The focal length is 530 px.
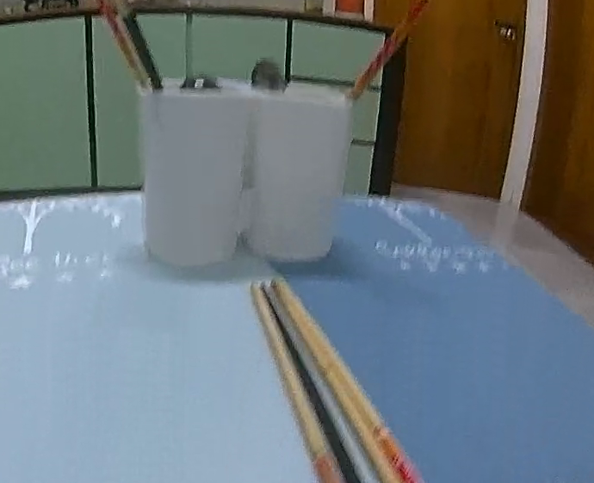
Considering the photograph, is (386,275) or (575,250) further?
(575,250)

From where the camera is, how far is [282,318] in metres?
0.311

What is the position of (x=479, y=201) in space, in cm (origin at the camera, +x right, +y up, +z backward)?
(101.6, 25.4, -280.1)

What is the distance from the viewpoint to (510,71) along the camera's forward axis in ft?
8.732

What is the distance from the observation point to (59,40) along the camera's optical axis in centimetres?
173.7

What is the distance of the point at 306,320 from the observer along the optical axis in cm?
30.9

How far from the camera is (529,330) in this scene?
1.180 ft

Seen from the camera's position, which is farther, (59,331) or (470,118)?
(470,118)

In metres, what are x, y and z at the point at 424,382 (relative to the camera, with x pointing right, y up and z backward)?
(0.072, -0.072, -0.276)

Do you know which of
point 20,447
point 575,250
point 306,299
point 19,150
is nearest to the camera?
point 20,447

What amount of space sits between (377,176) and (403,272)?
1799 millimetres

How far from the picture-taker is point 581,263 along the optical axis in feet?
7.300

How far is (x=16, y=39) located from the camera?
169.3 centimetres

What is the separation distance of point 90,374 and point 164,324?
0.198ft

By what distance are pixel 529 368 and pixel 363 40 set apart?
1850mm

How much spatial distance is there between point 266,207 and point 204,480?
0.226 m

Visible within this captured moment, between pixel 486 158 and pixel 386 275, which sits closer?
pixel 386 275

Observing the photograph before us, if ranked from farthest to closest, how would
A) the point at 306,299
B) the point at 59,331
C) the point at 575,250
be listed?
the point at 575,250 > the point at 306,299 > the point at 59,331

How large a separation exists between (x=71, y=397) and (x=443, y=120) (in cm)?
275.2

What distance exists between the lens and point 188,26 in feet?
5.954

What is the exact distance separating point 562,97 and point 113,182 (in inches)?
93.06

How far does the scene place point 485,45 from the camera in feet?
8.484

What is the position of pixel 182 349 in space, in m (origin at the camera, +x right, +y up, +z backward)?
(-0.060, -0.057, -0.268)
